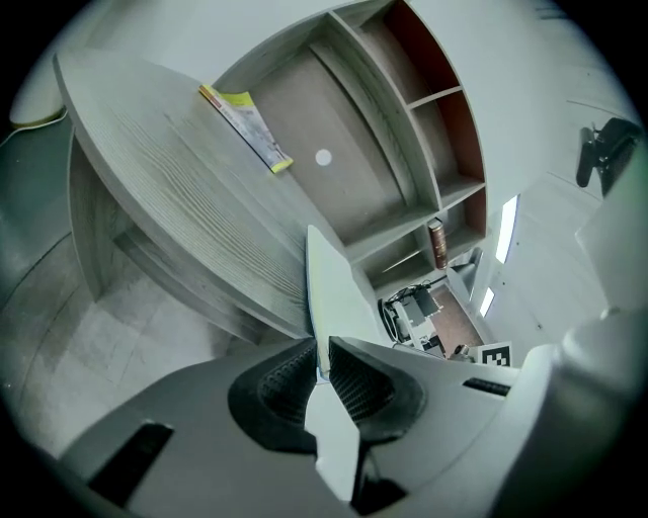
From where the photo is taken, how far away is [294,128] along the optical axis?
0.37 meters

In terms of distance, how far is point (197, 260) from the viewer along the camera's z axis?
7.9 cm

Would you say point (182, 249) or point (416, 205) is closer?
point (182, 249)

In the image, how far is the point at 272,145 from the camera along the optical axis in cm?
35.5

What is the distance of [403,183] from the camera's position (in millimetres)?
461

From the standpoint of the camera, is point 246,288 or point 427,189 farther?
point 427,189

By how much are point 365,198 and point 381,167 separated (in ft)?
0.39

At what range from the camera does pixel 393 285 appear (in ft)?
2.09

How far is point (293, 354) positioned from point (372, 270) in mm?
685

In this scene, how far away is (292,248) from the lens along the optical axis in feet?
0.65

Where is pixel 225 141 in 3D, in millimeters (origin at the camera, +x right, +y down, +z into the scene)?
(-149, -180, 172)

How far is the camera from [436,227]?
41.1cm

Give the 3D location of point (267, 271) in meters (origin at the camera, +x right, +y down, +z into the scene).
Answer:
(-0.051, 0.010, 0.132)

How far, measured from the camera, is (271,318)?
0.12 metres

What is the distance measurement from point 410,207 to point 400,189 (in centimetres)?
7.5

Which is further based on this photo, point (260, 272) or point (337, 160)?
point (337, 160)

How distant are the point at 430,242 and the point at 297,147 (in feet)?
1.76

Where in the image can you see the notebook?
[330, 278]
